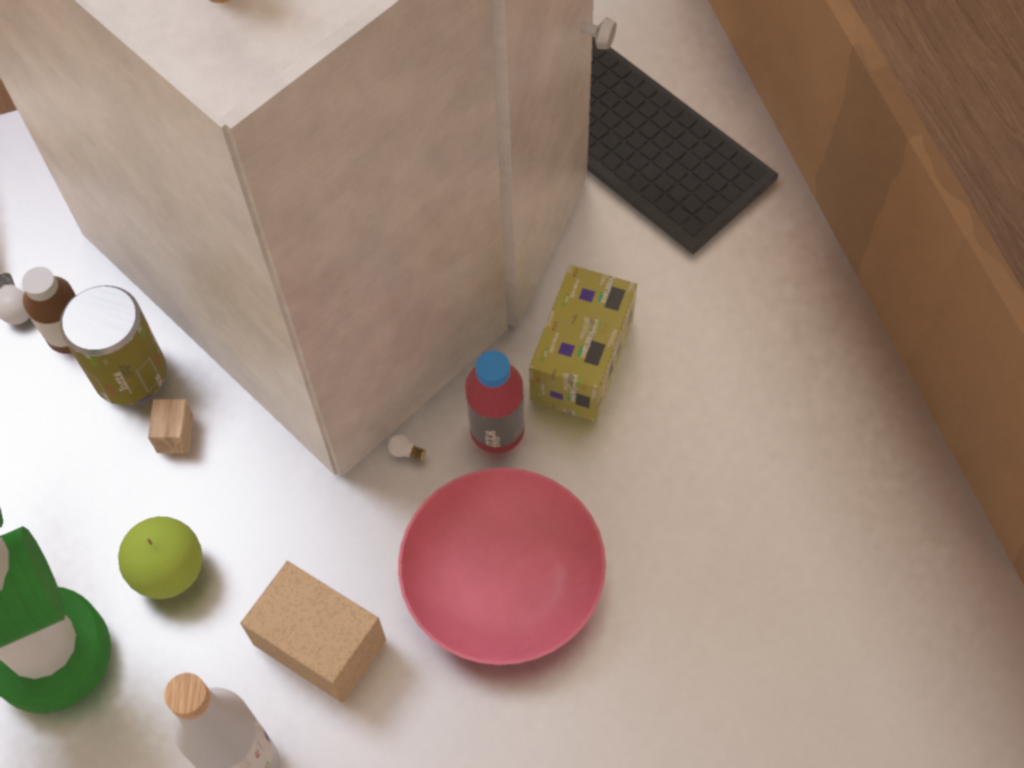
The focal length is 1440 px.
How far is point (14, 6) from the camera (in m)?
1.07
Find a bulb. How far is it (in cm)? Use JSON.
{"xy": [11, 301], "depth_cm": 141.8}
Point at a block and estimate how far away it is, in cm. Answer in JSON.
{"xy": [170, 426], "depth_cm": 135.0}
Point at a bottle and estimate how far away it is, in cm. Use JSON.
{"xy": [217, 726], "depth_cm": 107.8}
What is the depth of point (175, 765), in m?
1.24
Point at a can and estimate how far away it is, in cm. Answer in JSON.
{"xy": [113, 344], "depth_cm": 130.6}
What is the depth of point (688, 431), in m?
1.38
